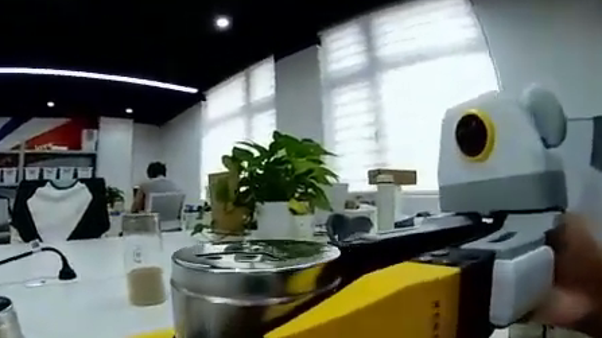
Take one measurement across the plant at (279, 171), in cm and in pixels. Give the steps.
Real span ≈ 38.6 cm
Endpoints: (227, 168), (336, 175)
Span in pixels = √((336 - 227)² + (175 - 168)²) = 109 px
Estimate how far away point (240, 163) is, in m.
0.981
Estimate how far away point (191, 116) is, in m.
4.627
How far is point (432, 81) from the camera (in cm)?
183.9
